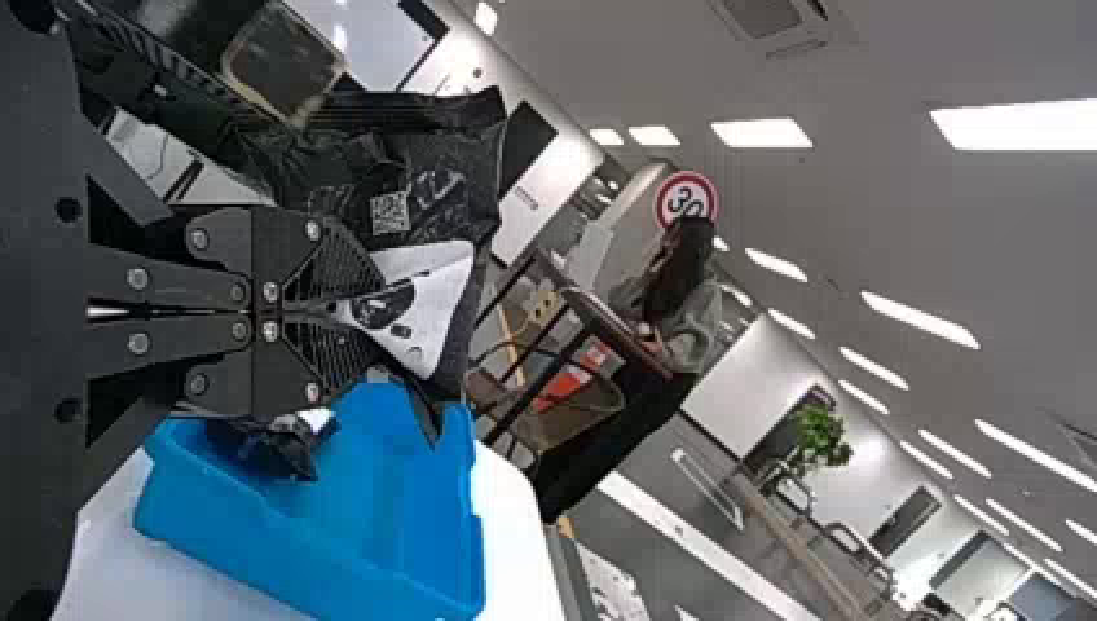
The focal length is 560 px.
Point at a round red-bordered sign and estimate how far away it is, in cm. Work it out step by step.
Position in the image: (668, 195)
Endpoints: (657, 201), (716, 192)
Apparent size = √((716 - 657)² + (201 - 192)²) = 60 px
Physical size ≈ 37.8 cm
Depth = focal length · physical size / apparent size = 560 · 37.8 / 60 = 352.8 cm
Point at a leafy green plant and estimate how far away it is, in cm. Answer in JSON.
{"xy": [818, 435], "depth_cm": 650.3}
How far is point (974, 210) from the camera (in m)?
3.054
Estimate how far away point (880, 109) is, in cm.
291.9
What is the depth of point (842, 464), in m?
6.455
